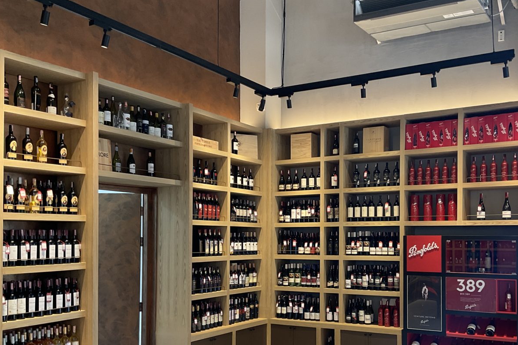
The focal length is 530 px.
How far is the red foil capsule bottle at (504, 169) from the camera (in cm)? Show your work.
Edge pixels: (504, 154), (504, 180)
True size ≈ 29.9 cm
Apparent size = 180 − 154 = 26 px
Distance from the camera = focal length × true size ÷ apparent size = 530 × 29.9 ÷ 26 = 609.5 cm
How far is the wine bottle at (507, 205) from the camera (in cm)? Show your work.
Edge pixels: (505, 192), (507, 219)
True size ≈ 31.0 cm
Apparent size = √((507 − 505)² + (219 − 192)²) = 27 px
Distance from the camera = focal length × true size ÷ apparent size = 530 × 31.0 ÷ 27 = 608.5 cm
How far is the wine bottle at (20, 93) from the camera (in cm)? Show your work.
Edge pixels: (19, 74), (19, 107)
True size ≈ 27.4 cm
Apparent size = 107 − 74 = 33 px
Distance from the camera = focal length × true size ÷ apparent size = 530 × 27.4 ÷ 33 = 440.1 cm
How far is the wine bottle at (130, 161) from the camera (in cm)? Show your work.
Edge pixels: (130, 148), (131, 174)
True size ≈ 28.2 cm
Apparent size = √((131 − 130)² + (174 − 148)²) = 26 px
Distance from the camera = focal length × true size ÷ apparent size = 530 × 28.2 ÷ 26 = 574.8 cm
